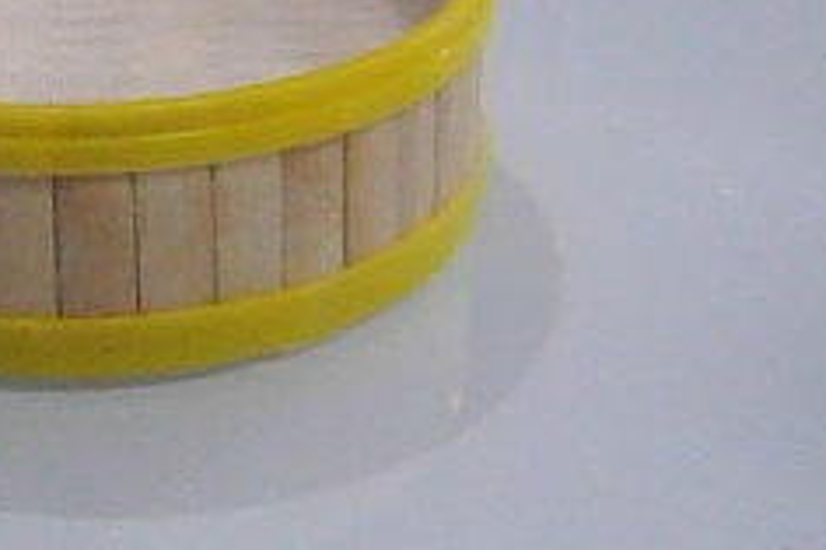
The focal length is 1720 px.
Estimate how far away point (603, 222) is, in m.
0.474
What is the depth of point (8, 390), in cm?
40.1
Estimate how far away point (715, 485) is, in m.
0.371
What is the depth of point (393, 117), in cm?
41.0
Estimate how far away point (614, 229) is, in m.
0.472
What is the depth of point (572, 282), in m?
0.447
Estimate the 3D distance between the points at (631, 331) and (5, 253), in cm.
15.7
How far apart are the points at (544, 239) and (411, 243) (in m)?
0.058
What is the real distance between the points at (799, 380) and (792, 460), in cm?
3.2
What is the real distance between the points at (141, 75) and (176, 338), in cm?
11.1
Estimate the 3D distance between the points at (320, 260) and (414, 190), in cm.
3.5
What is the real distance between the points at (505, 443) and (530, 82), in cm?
19.1
